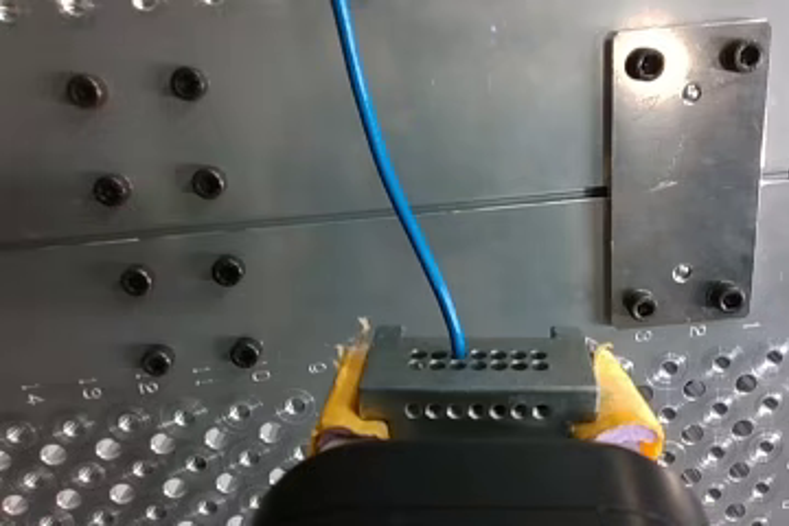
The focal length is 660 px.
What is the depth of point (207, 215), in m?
0.22
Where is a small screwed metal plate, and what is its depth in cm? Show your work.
Pixel: (687, 174)
Edges: (605, 174), (761, 174)
Size in pixels = 761 - 605 = 156 px
True size ~ 5.2 cm
Distance from the camera = focal length * true size / size in pixels = 660 * 5.2 / 156 = 22.0 cm
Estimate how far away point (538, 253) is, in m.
0.23
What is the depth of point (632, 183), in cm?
21.9
